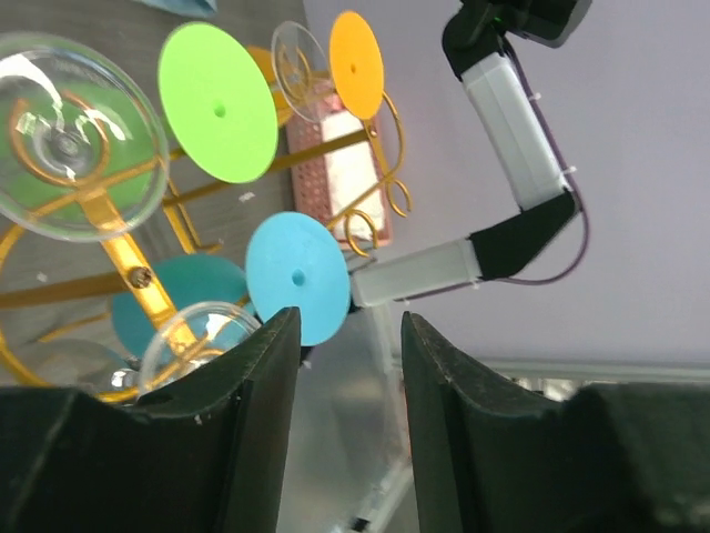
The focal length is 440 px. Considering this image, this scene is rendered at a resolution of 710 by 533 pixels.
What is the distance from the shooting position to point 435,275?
56.6 cm

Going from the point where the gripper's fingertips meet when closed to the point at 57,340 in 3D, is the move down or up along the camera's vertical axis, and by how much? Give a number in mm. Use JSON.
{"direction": "down", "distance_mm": 57}

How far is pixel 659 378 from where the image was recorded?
2.478 ft

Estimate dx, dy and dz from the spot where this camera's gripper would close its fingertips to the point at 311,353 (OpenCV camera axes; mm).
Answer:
(-77, 136, 632)

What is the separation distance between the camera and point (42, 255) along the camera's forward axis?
0.44 meters

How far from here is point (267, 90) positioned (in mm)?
239

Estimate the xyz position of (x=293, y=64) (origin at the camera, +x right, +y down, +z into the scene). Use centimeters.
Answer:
(-3.9, -12.8, 27.2)

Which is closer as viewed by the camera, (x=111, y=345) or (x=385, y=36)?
(x=111, y=345)

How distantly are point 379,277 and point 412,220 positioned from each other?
348 millimetres

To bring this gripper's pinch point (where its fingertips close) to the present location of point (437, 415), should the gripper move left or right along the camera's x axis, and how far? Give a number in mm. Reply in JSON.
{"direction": "right", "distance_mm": 17}

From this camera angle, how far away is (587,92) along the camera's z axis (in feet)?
2.31

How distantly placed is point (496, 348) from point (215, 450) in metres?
0.93

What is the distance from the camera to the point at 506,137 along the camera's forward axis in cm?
50.0

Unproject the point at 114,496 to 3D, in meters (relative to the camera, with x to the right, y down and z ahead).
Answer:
(-0.022, 0.021, 0.040)

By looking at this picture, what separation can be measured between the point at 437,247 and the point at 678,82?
462 millimetres

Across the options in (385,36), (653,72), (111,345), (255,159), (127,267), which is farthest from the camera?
(385,36)

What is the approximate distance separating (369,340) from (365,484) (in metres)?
0.30

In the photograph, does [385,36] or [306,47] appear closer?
[306,47]

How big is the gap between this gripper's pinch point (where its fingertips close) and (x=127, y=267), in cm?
9.3

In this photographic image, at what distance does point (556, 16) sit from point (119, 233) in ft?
1.65

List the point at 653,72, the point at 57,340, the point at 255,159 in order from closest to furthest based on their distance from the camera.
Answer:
the point at 255,159
the point at 57,340
the point at 653,72

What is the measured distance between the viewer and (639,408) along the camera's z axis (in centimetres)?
3.3

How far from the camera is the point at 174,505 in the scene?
0.05 meters

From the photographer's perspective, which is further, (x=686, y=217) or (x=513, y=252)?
(x=686, y=217)

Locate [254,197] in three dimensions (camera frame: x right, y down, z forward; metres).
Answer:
(-0.161, -0.114, 0.696)

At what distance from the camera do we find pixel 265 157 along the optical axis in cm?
23.3
